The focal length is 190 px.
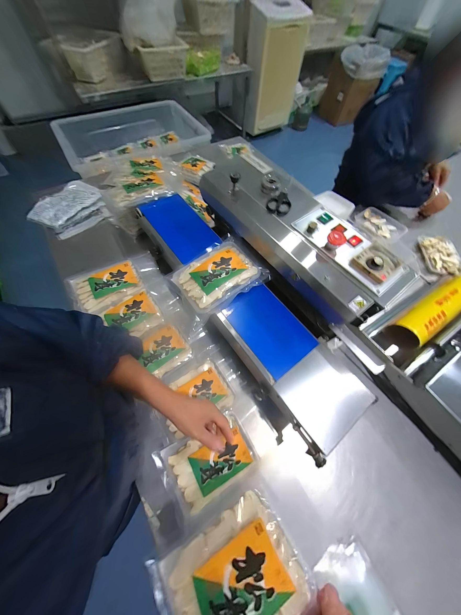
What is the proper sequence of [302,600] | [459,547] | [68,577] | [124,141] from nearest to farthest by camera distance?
[68,577] → [302,600] → [459,547] → [124,141]

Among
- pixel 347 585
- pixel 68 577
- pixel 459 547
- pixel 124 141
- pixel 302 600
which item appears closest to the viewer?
pixel 68 577

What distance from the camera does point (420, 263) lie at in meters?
0.75

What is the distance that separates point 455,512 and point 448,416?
195mm

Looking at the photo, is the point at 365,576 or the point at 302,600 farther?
the point at 365,576

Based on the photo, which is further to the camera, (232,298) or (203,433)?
(232,298)

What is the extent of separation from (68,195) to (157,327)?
2.360 ft

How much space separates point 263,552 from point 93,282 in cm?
65.9

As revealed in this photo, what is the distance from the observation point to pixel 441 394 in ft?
1.53

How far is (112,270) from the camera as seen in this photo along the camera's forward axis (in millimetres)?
567

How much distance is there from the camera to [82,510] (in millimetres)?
201

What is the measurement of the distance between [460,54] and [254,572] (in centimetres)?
171.5

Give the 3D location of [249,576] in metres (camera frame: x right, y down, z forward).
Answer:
(0.025, 0.352, 0.253)

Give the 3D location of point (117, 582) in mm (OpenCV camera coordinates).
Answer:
(-193, 471, 332)

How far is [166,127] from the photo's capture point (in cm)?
119.0

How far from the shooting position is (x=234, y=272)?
44.9 centimetres

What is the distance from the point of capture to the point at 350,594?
1.195 ft

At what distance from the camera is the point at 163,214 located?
2.203 ft

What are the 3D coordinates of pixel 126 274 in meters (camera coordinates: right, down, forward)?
(-0.305, -0.096, 0.569)

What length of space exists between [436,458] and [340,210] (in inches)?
31.51

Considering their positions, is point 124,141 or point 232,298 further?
point 124,141

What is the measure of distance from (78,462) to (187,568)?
24.9cm

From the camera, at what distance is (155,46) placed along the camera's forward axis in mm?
1442
